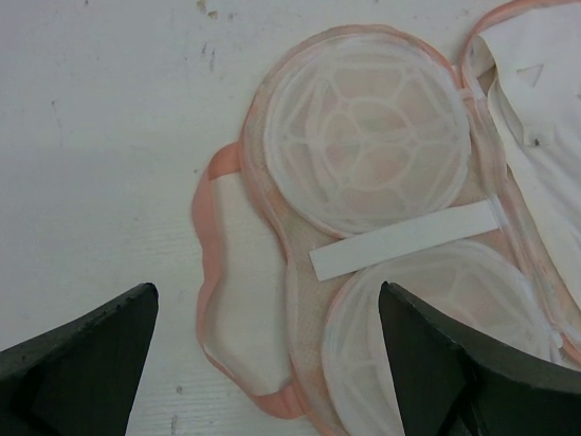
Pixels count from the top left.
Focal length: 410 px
The range from the camera to point column 149, row 98 is 318mm.
In terms of distance to the camera, between point column 91, row 396 and point column 62, row 266 the larger belongs to point column 62, row 266.
In the depth comparison of point column 445, row 216 and point column 193, row 17, the closer one is point column 445, row 216.
